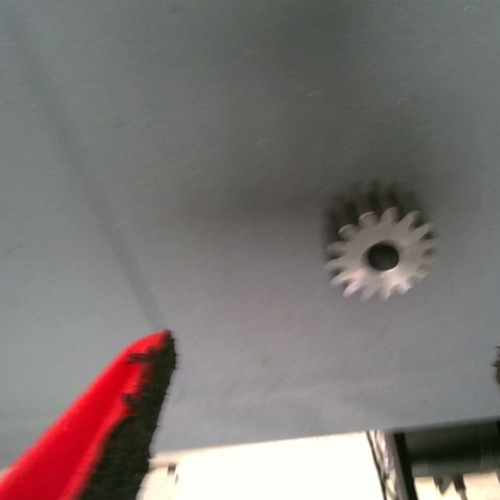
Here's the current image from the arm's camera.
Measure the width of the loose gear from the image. About 3.7 cm
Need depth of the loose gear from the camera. About 15.4 cm
